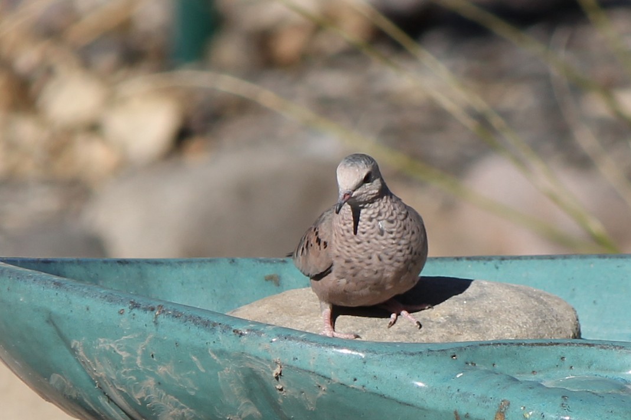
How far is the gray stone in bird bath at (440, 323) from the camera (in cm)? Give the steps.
Opposite edges: (230, 312), (577, 314)
Physical span ≈ 23.4 cm
Apparent span = sqrt((577 - 230)^2 + (314 - 312)^2) = 347 px
Focal length ≈ 9110 px
Distance = focal length * physical span / apparent span = 9110 * 23.4 / 347 = 614.3 cm
